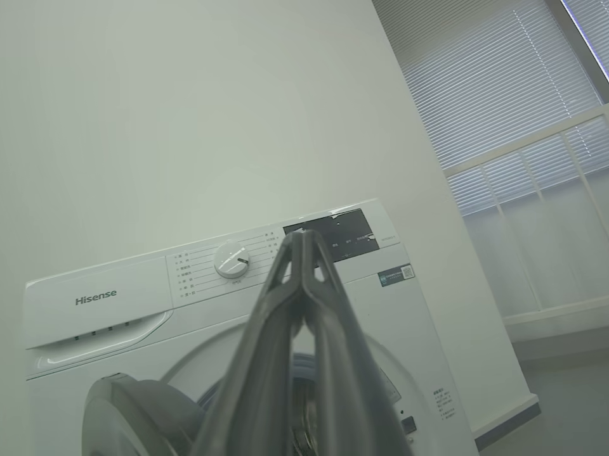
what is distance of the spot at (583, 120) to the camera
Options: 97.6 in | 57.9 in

57.9 in

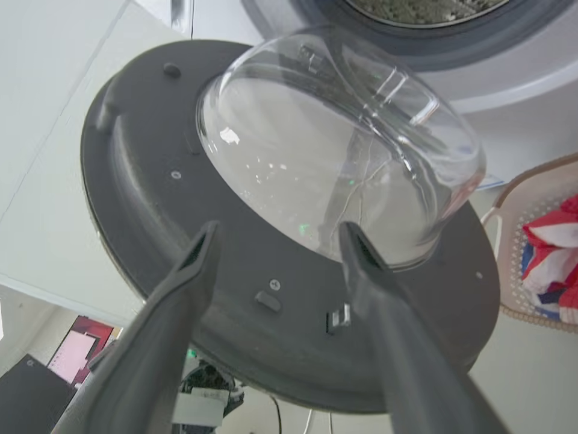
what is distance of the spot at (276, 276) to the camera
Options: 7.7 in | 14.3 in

7.7 in

